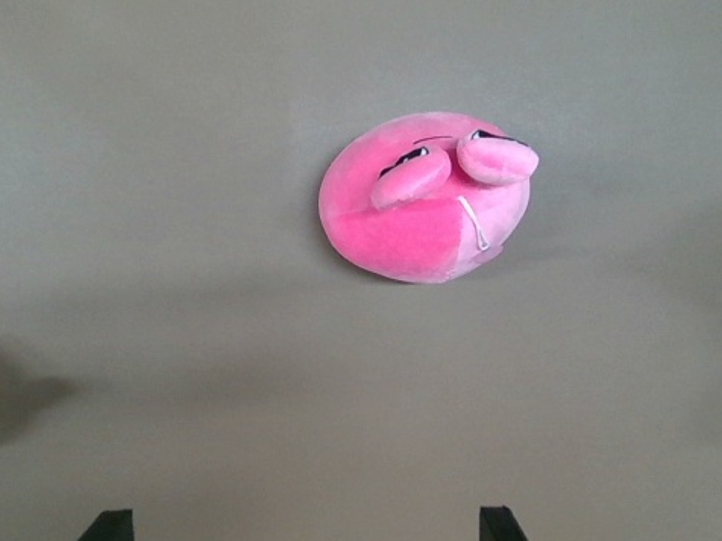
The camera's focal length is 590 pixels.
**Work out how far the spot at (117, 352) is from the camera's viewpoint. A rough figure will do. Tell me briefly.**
Maybe 623mm.

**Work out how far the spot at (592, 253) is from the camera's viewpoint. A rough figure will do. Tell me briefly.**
Maybe 627mm.

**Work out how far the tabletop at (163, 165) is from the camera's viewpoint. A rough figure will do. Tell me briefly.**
Maybe 604mm.

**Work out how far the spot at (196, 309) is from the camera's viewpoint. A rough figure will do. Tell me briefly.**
Maybe 621mm.

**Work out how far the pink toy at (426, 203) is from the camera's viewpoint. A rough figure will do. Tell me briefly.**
Maybe 473mm.

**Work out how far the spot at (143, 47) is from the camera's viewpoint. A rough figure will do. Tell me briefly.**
Maybe 591mm.

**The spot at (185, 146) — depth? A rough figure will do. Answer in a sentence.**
That's 603mm.

